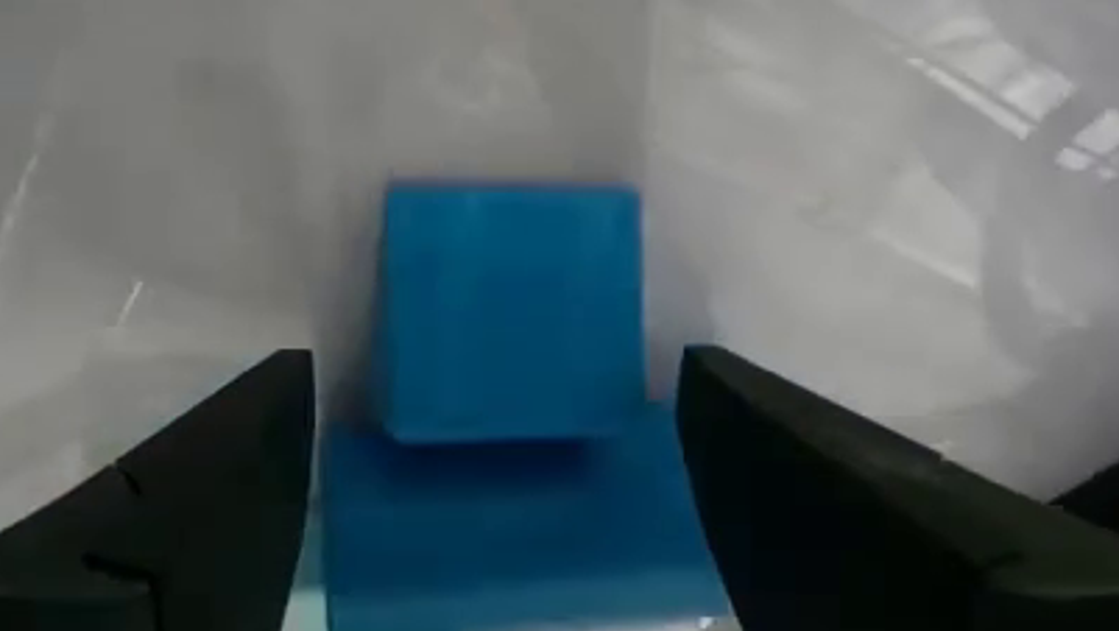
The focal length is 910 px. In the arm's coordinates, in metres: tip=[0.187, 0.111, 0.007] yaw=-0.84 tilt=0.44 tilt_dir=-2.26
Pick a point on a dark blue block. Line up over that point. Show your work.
Dark blue block: at (509, 308)
Going straight down, the gripper lands at: (517, 401)
Gap right in the image ≈ 0.000 m
Gap up in the image ≈ 0.008 m
Image right, in the arm's axes = (cos(yaw), sin(yaw)) = (cos(-0.84), sin(-0.84)) = (0.667, -0.745)
Image up, in the arm's axes = (-sin(yaw), cos(yaw)) = (0.745, 0.667)
Move = gap right × image right + gap up × image up = 0.000 × (0.667, -0.745) + 0.008 × (0.745, 0.667) = (0.006, 0.005) m
Target = tip + move = (0.187, 0.111) + (0.006, 0.005) = (0.193, 0.116) m
Length of the move = √(0.006² + 0.005²) = 0.008 m
Lined up to begin with (within 0.02 m)? 0.008 < 0.02, so yes
